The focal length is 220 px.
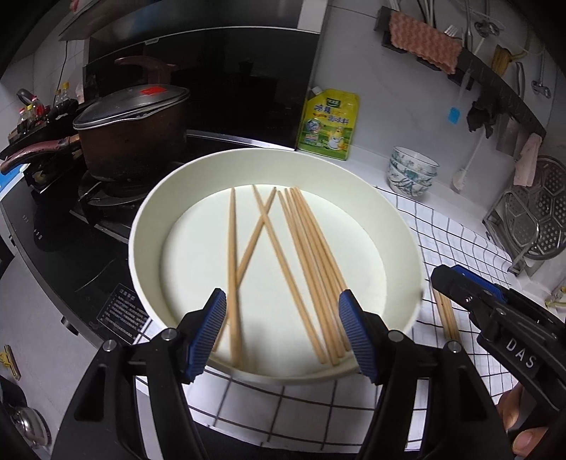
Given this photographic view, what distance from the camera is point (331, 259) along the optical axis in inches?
9.35

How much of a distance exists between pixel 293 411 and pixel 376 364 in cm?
13.5

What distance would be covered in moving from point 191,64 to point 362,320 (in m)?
0.603

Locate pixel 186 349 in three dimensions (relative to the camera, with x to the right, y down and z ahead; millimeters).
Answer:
(-36, 42, 68)

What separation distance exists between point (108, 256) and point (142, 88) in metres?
0.234

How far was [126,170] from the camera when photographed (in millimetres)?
223

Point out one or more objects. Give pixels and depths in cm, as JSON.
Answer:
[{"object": "round white basin", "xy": [400, 226], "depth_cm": 23.4}, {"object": "chopsticks", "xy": [311, 269], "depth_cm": 22.4}, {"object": "pot", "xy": [131, 142], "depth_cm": 20.1}]

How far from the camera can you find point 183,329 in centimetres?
7.8

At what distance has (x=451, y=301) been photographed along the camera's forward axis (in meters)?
0.258

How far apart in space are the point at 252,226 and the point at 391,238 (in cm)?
17.3

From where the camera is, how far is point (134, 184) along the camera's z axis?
0.246 meters

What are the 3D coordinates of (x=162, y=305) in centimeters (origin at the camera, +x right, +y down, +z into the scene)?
(-10.3, 5.8, 15.8)

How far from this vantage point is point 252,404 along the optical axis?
0.143m

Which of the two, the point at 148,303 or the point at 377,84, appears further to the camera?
the point at 377,84

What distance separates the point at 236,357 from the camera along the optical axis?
15.6 centimetres

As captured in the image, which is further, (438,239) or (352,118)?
(352,118)

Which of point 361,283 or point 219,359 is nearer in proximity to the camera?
point 219,359

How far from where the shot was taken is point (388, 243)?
0.825 ft
